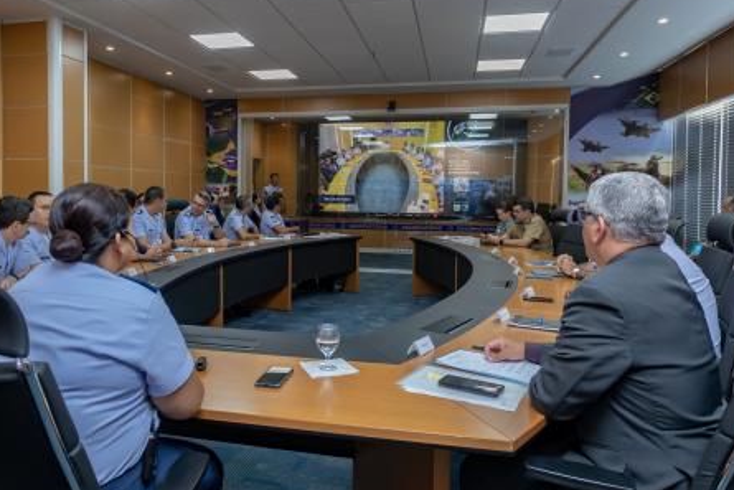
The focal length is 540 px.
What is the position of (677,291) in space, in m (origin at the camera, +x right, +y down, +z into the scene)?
(0.74, 0.11, 1.36)

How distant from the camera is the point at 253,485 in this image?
2.43m

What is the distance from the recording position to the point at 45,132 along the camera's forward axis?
545cm

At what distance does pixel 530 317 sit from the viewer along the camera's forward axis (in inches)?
103

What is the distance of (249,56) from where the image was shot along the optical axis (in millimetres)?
7171

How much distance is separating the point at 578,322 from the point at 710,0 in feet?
18.0

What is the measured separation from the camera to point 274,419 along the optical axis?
139 centimetres

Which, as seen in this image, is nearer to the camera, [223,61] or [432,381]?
[432,381]

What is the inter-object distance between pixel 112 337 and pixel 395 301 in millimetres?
5663

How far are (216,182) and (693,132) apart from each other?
312 inches

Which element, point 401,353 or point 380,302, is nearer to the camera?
point 401,353

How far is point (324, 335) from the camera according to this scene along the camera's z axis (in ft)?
6.22

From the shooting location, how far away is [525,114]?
33.8 ft

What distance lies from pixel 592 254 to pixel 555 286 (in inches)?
81.4

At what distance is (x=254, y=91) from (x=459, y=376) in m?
8.89

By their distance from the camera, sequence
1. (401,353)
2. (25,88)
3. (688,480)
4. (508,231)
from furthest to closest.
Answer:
(508,231)
(25,88)
(401,353)
(688,480)

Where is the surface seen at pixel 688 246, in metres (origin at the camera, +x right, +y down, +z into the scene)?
(4.52, 0.01, 8.02)

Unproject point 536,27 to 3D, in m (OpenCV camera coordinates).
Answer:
(1.86, -2.40, 6.02)

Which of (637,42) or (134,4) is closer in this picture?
(134,4)

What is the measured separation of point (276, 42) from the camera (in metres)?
6.47

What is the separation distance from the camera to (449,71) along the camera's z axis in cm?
815

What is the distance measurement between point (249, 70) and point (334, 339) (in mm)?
6953

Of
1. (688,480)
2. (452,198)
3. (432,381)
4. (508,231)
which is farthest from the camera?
(452,198)
